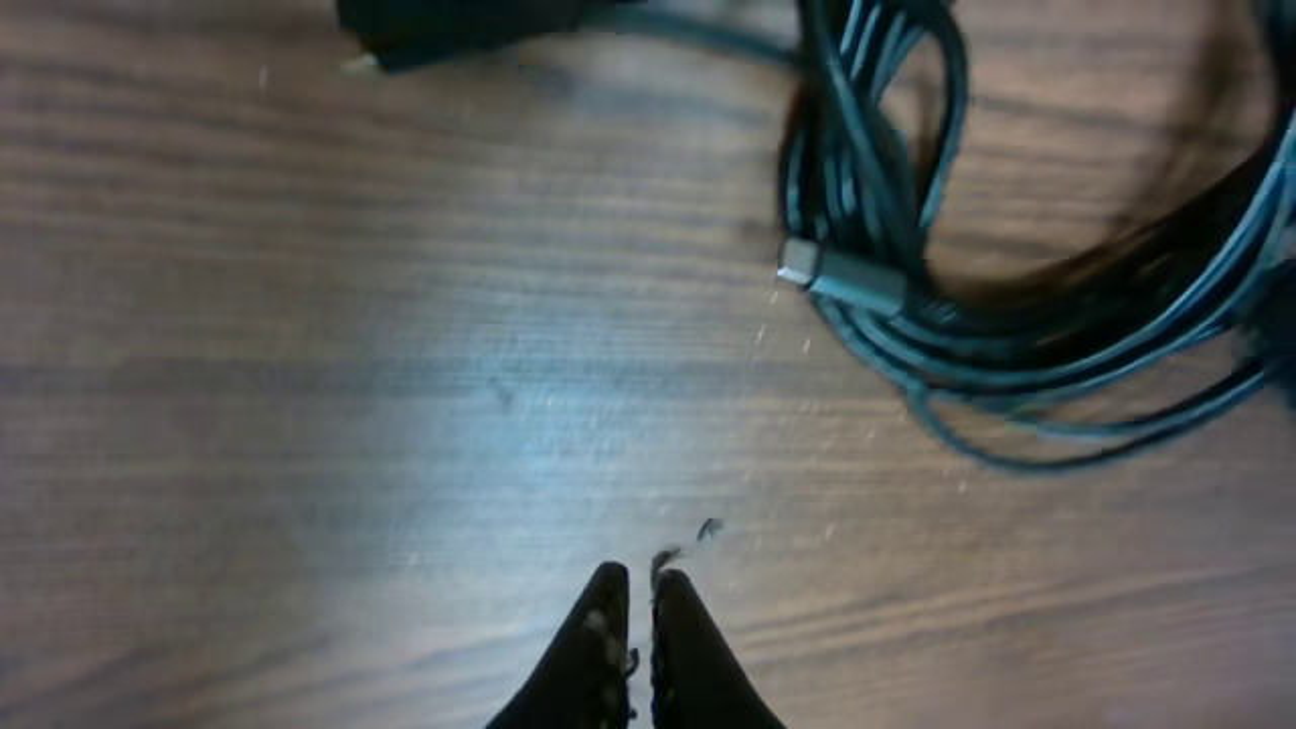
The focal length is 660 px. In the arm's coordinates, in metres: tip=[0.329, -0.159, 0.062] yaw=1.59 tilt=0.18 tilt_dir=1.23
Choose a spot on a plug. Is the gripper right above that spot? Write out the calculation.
Plug: at (416, 33)
Going straight down, the gripper lands at: (596, 361)
Gap right in the image ≈ -0.031 m
Gap up in the image ≈ 0.070 m
Image right, in the arm's axes = (cos(yaw), sin(yaw)) = (cos(1.59), sin(1.59)) = (-0.019, 1.000)
Image up, in the arm's axes = (-sin(yaw), cos(yaw)) = (-1.000, -0.019)
Move = gap right × image right + gap up × image up = -0.031 × (-0.019, 1.000) + 0.070 × (-1.000, -0.019) = (-0.069, -0.032) m
Goal = tip + move = (0.329, -0.159) + (-0.069, -0.032) = (0.260, -0.191) m
Length of the move = √((-0.069)² + (-0.032)²) = 0.076 m
Lined up (within 0.02 m)? 0.076 ≥ 0.02, so no
